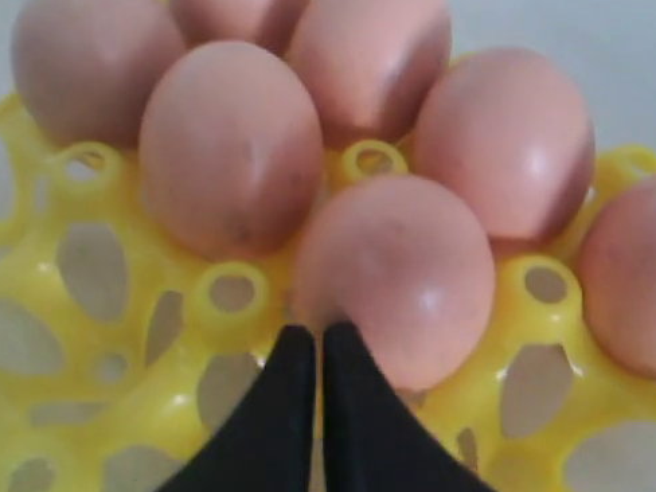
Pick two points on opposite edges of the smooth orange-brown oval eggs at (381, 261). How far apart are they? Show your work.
Real size ≈ 4.2 cm
Opposite edges: (316, 216), (483, 331)
Size in the image = sqrt((483 - 316)^2 + (331 - 216)^2) = 203 px
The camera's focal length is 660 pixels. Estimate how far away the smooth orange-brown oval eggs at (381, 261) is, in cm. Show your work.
Distance from the camera = focal length * real size / size in the image = 660 * 4.2 / 203 = 13.7 cm
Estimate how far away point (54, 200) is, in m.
0.159
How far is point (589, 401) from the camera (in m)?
0.150
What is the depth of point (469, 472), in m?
0.074
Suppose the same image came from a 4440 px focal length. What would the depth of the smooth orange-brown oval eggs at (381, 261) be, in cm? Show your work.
Distance from the camera = focal length * real size / size in the image = 4440 * 4.2 / 203 = 91.9 cm
